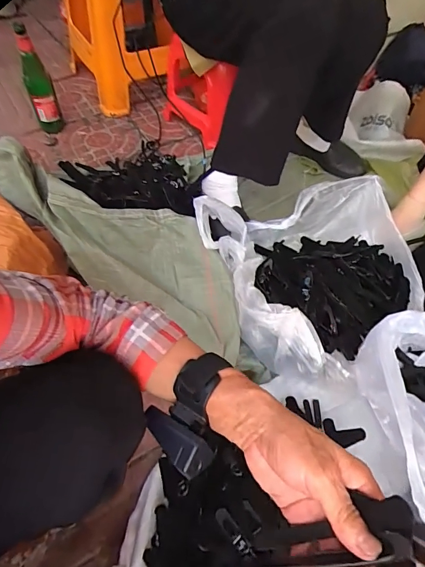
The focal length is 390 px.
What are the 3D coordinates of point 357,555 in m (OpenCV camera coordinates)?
(0.092, 0.173, 0.247)

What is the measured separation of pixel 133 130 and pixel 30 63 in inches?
12.00

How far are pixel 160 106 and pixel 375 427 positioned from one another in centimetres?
104.3

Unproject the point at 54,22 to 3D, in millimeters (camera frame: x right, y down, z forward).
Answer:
(-673, -1114, 1660)

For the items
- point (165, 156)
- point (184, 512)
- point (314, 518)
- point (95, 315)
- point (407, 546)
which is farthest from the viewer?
point (165, 156)

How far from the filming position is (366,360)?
0.556m

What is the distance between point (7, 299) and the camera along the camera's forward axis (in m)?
0.291

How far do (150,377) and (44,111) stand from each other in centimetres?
100.5

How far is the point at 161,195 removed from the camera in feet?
2.810

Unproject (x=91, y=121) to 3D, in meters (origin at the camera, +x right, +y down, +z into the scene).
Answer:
(-0.375, -0.503, 1.209)

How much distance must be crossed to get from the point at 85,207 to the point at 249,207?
431mm

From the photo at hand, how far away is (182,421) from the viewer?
339mm

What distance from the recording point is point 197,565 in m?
0.502

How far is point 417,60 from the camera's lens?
114.3 cm

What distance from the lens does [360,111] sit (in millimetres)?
1082

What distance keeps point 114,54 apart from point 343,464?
1221mm

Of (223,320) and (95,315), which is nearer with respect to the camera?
(95,315)

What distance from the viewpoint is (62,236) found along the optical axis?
719mm

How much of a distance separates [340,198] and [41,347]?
2.187ft

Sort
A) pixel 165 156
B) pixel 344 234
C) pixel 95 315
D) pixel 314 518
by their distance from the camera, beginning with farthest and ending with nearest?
1. pixel 165 156
2. pixel 344 234
3. pixel 95 315
4. pixel 314 518

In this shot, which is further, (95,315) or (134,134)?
(134,134)

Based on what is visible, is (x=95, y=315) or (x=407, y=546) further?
(x=95, y=315)

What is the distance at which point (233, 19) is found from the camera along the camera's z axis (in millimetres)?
678
